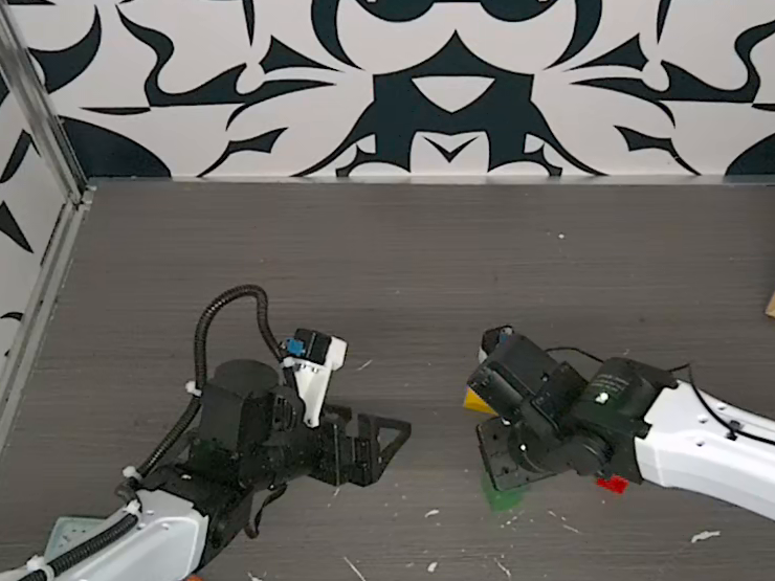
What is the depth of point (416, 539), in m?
0.887
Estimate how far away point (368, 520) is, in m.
0.901
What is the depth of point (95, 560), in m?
0.521
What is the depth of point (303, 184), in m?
1.249
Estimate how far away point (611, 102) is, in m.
1.164
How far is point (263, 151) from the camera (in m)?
1.228
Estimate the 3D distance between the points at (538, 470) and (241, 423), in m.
0.264
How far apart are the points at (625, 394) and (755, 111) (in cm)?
76.8
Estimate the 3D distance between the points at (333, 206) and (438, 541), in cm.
57.3
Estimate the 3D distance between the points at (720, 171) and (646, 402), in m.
0.812
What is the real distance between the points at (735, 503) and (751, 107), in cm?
80.9
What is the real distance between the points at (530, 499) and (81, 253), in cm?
75.4
